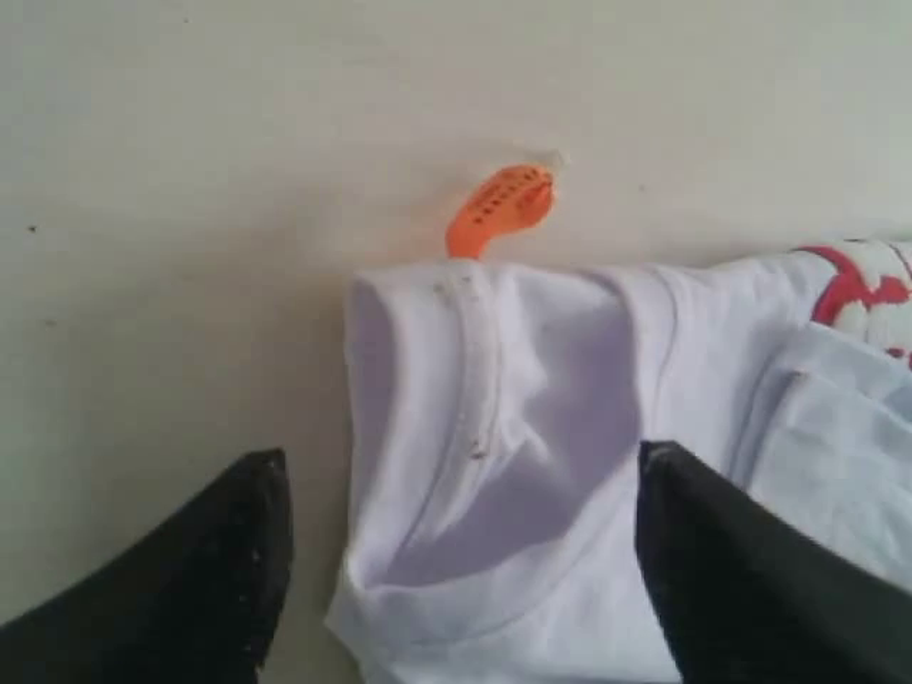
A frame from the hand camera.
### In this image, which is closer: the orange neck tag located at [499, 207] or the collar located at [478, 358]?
The collar, I think.

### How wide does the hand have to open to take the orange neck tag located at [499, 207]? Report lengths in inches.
The orange neck tag located at [499, 207]: about 0.6 inches.

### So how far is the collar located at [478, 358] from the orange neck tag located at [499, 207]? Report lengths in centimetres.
~5.1 centimetres

